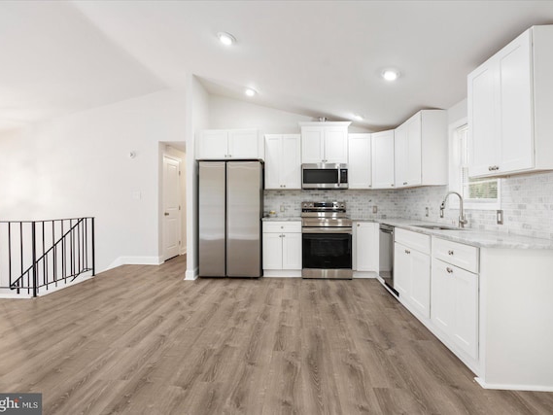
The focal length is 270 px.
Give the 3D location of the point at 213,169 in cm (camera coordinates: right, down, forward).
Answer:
(-100, -61, 438)

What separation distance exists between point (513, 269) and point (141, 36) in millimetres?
4513

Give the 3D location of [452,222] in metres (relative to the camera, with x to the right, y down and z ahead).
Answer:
(2.15, 0.18, 3.24)

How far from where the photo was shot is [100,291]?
380 cm

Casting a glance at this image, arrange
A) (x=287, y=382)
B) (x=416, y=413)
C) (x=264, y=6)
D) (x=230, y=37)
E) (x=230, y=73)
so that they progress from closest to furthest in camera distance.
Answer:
1. (x=416, y=413)
2. (x=287, y=382)
3. (x=264, y=6)
4. (x=230, y=37)
5. (x=230, y=73)

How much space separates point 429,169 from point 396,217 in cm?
158

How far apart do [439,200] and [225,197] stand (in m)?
3.09

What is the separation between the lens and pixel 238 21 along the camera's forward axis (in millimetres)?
2749

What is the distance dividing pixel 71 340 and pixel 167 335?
792 millimetres

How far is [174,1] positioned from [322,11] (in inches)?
58.1

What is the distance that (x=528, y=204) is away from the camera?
2130mm

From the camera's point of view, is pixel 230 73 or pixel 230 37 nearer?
pixel 230 37

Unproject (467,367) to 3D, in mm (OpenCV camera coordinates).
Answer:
(1386, 1158, 1916)

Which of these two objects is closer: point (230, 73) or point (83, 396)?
point (83, 396)

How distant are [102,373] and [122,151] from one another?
14.8ft

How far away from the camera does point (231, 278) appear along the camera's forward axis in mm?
4408

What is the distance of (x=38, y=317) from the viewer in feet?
9.57

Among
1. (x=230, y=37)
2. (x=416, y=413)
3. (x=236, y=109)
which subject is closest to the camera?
(x=416, y=413)

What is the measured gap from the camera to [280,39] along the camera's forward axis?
2.85m

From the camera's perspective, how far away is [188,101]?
4.36 metres

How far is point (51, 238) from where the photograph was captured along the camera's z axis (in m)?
5.57

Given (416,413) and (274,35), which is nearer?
(416,413)

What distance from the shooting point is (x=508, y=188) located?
236cm
